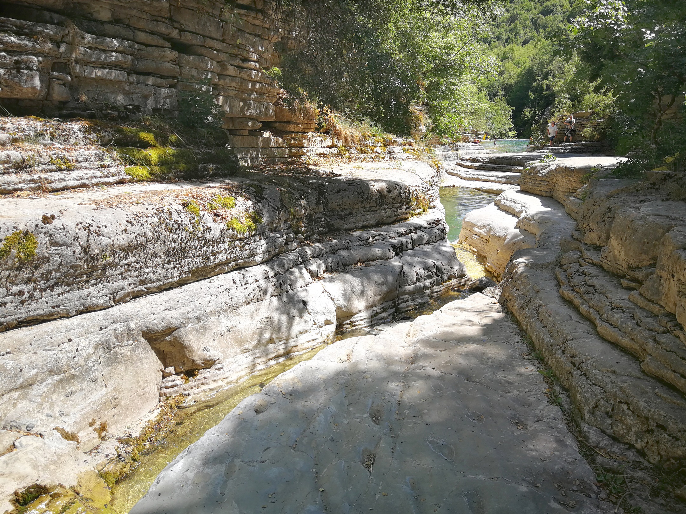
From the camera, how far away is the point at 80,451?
284 cm

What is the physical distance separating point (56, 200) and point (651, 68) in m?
6.84

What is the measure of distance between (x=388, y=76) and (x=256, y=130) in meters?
2.49

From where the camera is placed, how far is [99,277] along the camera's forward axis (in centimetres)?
335

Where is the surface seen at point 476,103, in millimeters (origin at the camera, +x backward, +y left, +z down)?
(-13844, -4601, -5290)

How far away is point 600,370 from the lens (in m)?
2.79

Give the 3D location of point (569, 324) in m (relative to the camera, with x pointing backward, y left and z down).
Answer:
(-3.52, -1.98, 0.59)

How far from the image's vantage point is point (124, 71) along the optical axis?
509 cm

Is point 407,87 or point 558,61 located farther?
point 558,61

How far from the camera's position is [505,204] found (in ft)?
32.5

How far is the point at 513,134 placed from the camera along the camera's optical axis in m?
42.8

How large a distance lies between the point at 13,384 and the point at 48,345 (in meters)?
0.32

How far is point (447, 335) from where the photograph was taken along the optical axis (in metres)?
4.06

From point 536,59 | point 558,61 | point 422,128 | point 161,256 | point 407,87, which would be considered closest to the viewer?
point 161,256

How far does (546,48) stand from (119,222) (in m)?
80.3

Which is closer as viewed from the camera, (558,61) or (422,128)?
(422,128)

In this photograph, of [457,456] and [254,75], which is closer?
[457,456]

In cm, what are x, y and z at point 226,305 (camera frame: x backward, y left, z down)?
(-400, 115, 48)

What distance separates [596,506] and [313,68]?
21.2ft

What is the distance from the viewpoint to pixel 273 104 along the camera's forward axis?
24.1 ft

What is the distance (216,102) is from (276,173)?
142cm

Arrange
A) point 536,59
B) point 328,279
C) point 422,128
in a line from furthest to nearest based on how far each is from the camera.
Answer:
point 536,59, point 422,128, point 328,279

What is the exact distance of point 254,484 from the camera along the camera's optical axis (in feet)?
7.59
